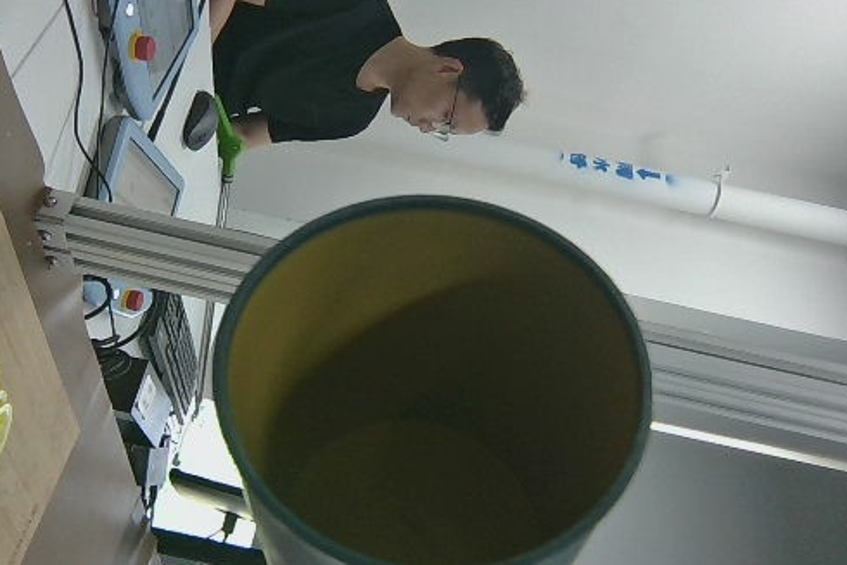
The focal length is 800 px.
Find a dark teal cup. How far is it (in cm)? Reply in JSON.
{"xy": [434, 372], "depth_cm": 20.2}
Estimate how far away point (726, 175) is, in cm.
264.7
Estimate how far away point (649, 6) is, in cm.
252.8
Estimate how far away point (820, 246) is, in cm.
269.5
